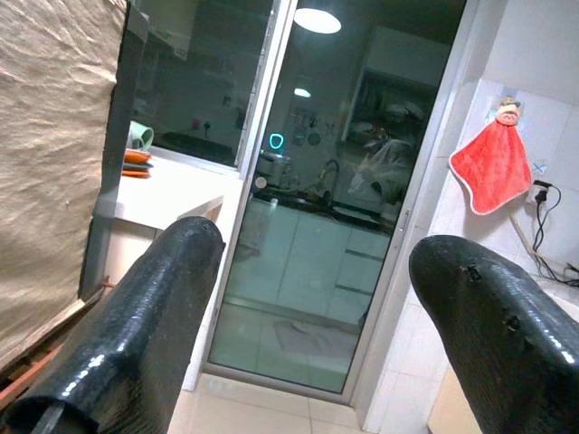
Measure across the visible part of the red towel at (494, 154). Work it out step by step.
Actual size ≈ 21.2 cm
Edge pixels: (480, 131), (519, 196)
Size in the image = √((519 − 480)² + (196 − 131)²) = 76 px
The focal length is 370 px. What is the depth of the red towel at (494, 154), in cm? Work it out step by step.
Distance = focal length × actual size / size in the image = 370 × 21.2 / 76 = 103.2 cm
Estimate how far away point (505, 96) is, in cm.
107.0
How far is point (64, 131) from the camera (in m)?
0.395
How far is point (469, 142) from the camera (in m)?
1.091
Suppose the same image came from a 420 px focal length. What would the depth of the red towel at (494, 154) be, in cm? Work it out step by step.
Distance = focal length × actual size / size in the image = 420 × 21.2 / 76 = 117.2 cm
